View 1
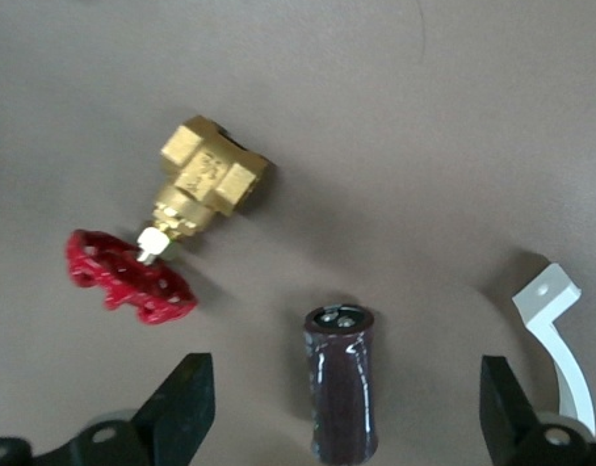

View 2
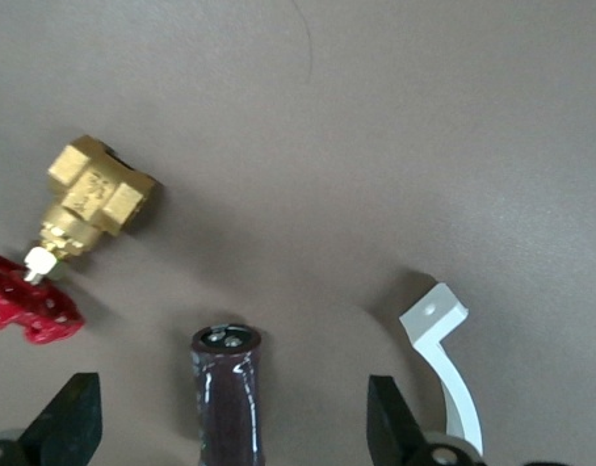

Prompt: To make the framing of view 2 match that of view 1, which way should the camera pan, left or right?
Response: Left

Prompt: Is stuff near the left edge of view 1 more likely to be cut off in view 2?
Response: Yes

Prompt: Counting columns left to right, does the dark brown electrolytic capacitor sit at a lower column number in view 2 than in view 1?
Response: Yes

